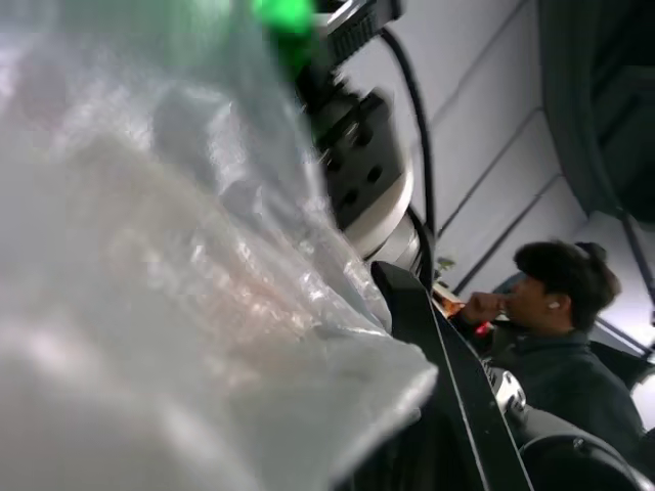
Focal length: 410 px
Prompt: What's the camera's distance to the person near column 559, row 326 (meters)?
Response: 0.930

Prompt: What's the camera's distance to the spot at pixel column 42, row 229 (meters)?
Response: 0.072

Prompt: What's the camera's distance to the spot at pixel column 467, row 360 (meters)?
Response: 0.068

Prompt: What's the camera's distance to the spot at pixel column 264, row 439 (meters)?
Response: 0.055

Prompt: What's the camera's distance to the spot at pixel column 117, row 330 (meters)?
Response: 0.063

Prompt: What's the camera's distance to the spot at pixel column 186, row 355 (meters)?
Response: 0.063

